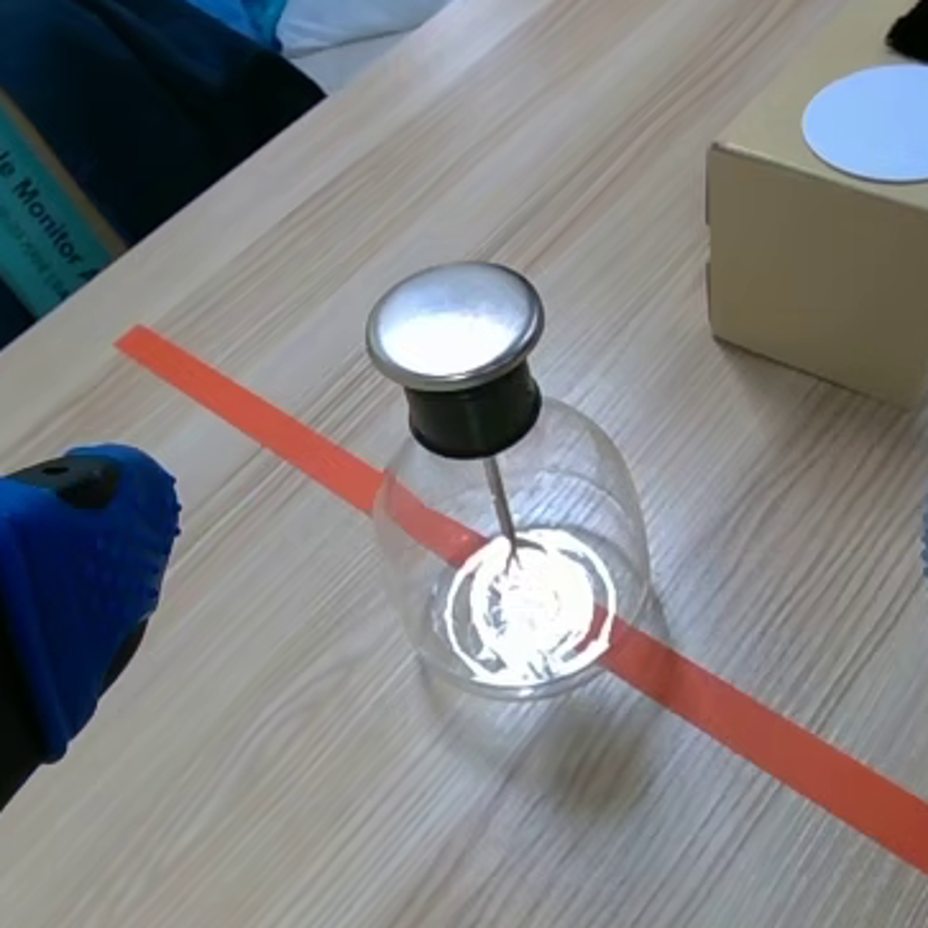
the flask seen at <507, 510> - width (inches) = 3.2
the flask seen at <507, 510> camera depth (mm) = 312
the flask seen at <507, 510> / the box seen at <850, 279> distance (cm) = 17.2
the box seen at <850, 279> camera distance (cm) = 38.2
